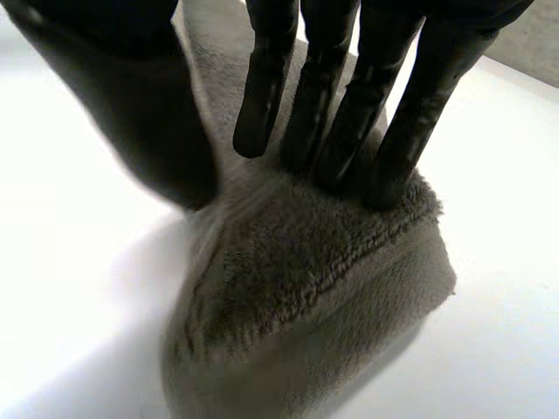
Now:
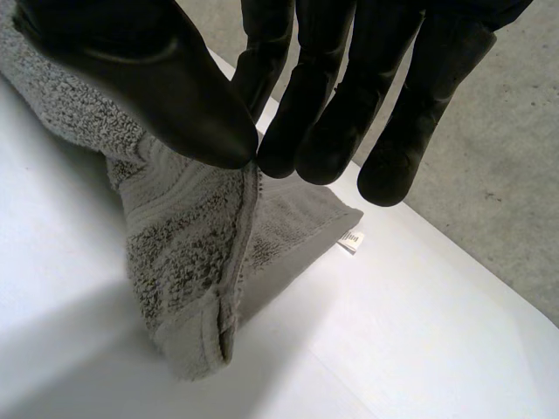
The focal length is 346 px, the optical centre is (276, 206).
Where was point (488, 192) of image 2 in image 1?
out of view
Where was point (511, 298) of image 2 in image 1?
out of view
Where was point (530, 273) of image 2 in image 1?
out of view
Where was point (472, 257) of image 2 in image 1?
out of view
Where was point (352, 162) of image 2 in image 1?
[539, 82]
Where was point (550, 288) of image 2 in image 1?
out of view
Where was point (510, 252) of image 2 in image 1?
out of view
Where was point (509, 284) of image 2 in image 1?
out of view
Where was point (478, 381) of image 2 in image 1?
out of view
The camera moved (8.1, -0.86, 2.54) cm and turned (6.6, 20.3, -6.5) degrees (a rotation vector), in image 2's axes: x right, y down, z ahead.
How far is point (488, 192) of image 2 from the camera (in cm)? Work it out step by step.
In image 1: out of view, so can't triangulate
Estimated depth ≈ 61.6 cm
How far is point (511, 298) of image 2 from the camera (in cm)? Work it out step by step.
In image 1: out of view, so can't triangulate
Estimated depth ≈ 57.1 cm
